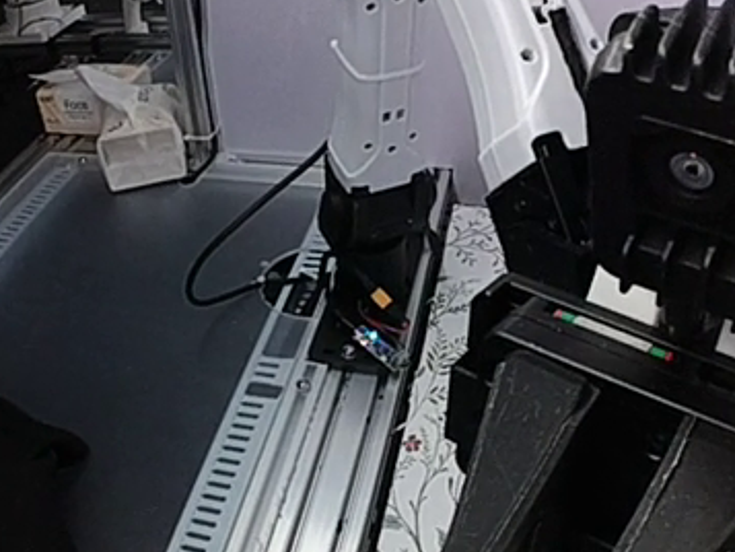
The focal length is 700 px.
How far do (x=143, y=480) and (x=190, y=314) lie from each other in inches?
7.13

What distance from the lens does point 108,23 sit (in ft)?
3.896

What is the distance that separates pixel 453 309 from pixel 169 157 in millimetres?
383

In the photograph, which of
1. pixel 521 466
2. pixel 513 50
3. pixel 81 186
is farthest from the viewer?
pixel 81 186

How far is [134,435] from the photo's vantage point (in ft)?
1.716

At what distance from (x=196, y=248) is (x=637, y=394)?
61.6 centimetres

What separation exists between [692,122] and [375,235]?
0.453 m

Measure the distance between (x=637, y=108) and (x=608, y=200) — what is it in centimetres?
2.1

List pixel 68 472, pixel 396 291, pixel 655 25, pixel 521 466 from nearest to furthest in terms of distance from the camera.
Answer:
pixel 655 25
pixel 521 466
pixel 68 472
pixel 396 291

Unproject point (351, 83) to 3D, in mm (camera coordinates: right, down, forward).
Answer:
(-11, -128, 454)

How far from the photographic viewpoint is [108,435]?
1.713 feet

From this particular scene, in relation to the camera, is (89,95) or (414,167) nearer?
(414,167)

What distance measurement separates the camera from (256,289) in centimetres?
65.0

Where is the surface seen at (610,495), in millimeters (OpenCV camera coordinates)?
(53, 49, 144)

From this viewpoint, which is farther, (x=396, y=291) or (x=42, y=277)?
(x=42, y=277)

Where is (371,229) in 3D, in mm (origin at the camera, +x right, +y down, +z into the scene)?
(3, -35, 534)

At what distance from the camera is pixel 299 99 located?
0.774 metres

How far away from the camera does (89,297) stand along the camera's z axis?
0.647m

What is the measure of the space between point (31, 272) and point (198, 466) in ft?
1.061

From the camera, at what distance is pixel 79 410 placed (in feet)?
1.771

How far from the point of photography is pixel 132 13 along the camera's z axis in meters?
1.141

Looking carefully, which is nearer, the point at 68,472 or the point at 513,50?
the point at 513,50

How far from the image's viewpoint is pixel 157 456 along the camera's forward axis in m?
0.506
